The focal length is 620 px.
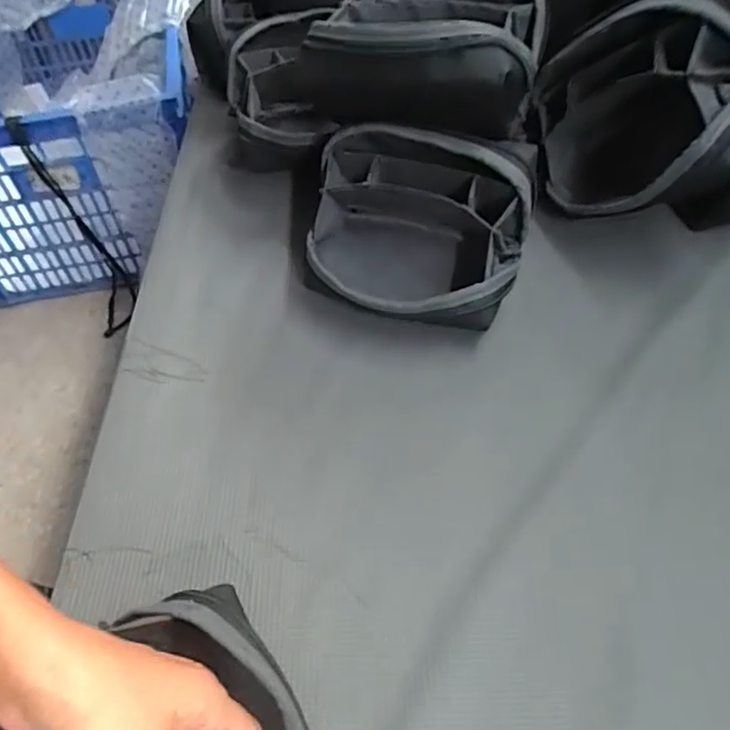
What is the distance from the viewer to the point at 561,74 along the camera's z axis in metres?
0.514

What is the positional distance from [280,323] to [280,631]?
0.795ft

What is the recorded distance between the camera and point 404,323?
0.502 m

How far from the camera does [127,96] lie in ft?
4.616

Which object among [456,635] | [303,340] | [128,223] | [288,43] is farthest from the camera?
[128,223]

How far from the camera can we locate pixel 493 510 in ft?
1.339

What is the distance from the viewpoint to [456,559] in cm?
39.1

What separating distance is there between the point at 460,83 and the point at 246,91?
0.275 metres

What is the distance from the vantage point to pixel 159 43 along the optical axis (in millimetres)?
1778

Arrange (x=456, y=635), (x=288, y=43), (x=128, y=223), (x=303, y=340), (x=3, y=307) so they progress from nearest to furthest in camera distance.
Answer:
(x=456, y=635) → (x=303, y=340) → (x=288, y=43) → (x=128, y=223) → (x=3, y=307)

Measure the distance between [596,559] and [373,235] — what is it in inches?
11.79

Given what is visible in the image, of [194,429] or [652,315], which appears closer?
[194,429]

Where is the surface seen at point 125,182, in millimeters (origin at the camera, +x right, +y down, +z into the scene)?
(-591, -450, 1517)

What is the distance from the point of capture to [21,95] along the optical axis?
7.765 feet

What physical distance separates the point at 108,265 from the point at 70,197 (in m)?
0.231

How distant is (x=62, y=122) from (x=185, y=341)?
1198mm

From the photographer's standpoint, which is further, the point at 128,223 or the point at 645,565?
the point at 128,223

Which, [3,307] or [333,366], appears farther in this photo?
[3,307]

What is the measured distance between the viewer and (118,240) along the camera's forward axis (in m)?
1.680

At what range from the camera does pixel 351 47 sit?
0.432 m

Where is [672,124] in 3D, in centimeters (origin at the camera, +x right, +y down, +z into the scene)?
(24.9, -19.5, 51.5)

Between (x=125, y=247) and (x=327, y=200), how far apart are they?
4.464ft

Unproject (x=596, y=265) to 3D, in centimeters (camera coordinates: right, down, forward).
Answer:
(19.5, -8.4, 53.5)
